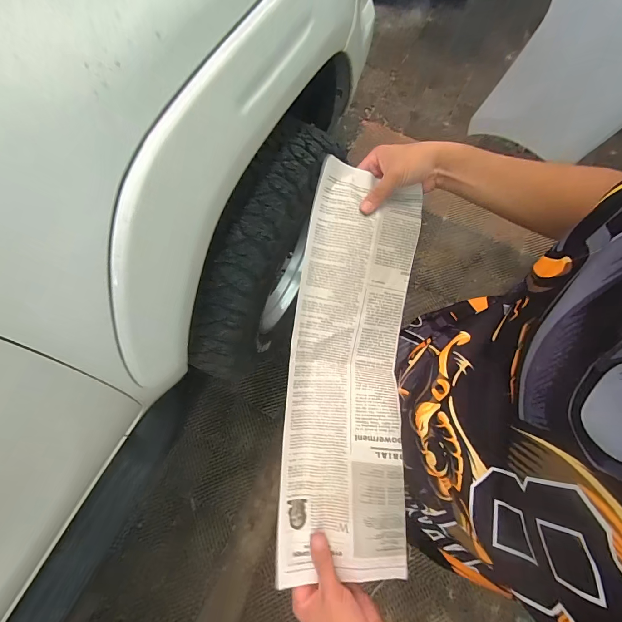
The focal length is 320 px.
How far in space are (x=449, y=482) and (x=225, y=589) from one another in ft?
3.95

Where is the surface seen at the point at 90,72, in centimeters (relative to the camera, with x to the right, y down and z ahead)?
(-19.4, -20.9, 28.5)

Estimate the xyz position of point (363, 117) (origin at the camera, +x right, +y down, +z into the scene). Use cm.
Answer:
(28.5, -104.2, 175.0)

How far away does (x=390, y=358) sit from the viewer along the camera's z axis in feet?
1.52

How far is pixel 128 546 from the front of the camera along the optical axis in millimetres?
1090

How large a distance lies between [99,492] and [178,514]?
0.909 feet

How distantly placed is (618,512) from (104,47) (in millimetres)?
496

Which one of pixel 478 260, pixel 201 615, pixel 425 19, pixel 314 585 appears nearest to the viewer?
pixel 314 585

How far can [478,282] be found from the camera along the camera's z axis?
146.3cm

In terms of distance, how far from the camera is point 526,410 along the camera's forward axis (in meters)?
0.24

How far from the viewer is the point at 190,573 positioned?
3.678 ft

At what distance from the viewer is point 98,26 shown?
27.8 centimetres

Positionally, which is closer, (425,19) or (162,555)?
(162,555)

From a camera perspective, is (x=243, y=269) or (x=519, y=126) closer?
(x=243, y=269)

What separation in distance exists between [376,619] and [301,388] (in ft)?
0.91

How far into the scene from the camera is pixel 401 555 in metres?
0.40

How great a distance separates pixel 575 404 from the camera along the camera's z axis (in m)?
0.21

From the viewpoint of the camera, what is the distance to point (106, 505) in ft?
3.63

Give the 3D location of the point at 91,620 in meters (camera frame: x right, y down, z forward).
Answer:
(-0.694, 0.977, 1.023)

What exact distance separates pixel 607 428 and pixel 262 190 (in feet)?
2.12

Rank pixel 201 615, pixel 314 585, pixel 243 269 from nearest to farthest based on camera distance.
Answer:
pixel 314 585, pixel 243 269, pixel 201 615

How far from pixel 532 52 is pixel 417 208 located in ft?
3.21

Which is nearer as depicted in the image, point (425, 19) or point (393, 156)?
point (393, 156)
